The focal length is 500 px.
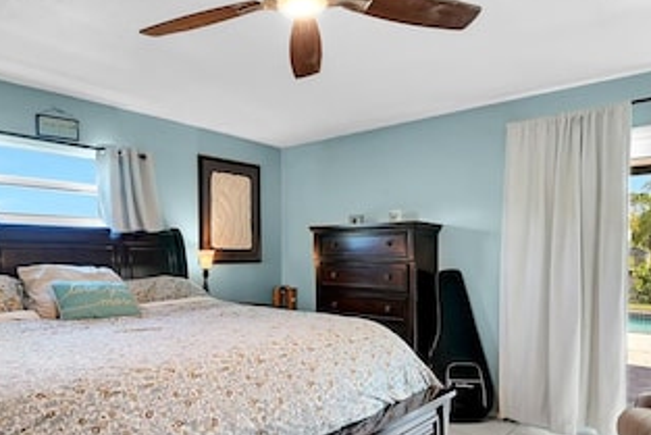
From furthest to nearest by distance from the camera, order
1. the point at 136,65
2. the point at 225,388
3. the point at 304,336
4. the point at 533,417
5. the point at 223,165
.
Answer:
1. the point at 223,165
2. the point at 533,417
3. the point at 136,65
4. the point at 304,336
5. the point at 225,388

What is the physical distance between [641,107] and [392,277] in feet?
6.69

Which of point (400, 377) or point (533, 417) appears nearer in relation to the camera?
point (400, 377)

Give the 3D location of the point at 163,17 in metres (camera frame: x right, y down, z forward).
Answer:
(-0.86, -1.01, 2.55)

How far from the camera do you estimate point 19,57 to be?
2.92 metres

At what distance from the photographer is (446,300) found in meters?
4.26

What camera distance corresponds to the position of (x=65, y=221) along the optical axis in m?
3.62

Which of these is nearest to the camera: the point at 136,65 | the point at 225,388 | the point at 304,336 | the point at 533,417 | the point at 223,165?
the point at 225,388

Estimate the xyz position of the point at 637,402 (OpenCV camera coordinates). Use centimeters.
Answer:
(170, 106, 297)

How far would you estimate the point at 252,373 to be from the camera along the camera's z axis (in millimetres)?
1752

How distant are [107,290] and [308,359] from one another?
1559mm

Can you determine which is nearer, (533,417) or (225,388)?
(225,388)

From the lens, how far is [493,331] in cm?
422

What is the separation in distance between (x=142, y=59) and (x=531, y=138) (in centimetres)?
287

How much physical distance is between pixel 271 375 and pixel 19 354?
0.97 m

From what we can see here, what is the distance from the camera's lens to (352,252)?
4.41m

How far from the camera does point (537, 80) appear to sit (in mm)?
3862

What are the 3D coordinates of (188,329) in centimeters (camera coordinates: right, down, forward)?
(-70, 57, 236)

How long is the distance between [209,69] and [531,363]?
3.17m

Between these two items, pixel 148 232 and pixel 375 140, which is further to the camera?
pixel 375 140

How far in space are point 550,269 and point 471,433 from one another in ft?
4.38

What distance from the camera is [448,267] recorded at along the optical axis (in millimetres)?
4462

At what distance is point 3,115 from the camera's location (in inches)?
128
